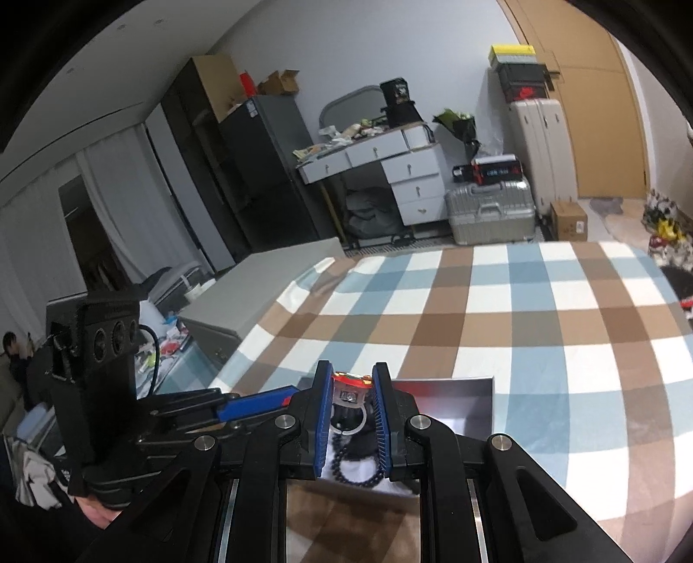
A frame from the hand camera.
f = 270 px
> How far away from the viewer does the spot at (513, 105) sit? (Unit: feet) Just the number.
3.1
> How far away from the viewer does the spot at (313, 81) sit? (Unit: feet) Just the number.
5.3
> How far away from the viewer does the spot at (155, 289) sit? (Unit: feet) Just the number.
4.8
